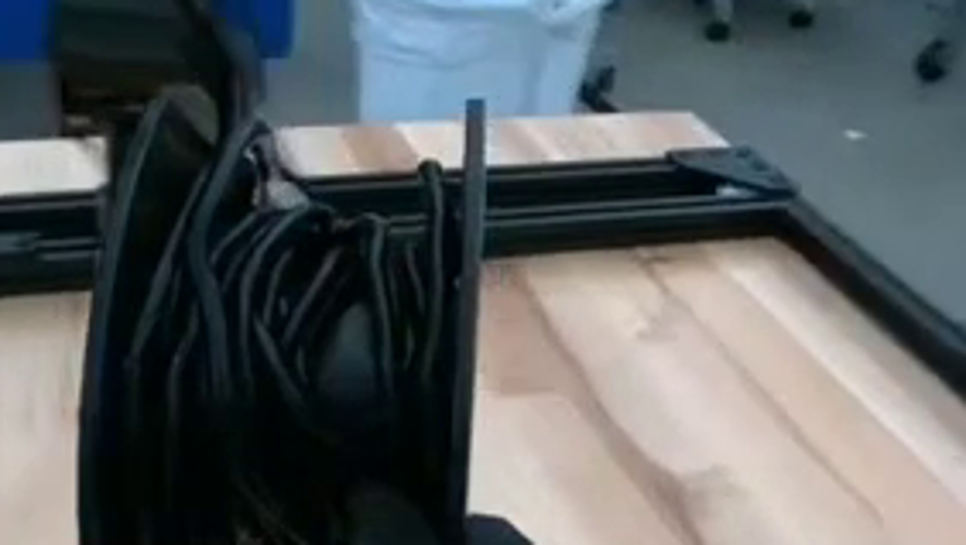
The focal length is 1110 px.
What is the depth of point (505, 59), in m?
1.673
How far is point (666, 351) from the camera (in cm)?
55.4
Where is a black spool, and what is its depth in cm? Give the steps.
Position in the image: (316, 365)
Opposite edges: (82, 386), (472, 412)
Size in pixels = √((472 − 82)² + (412 − 386)²) = 391 px
Physical size ≈ 4.1 cm
Depth = focal length × physical size ÷ size in pixels = 1110 × 4.1 ÷ 391 = 11.6 cm
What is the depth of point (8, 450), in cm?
46.4
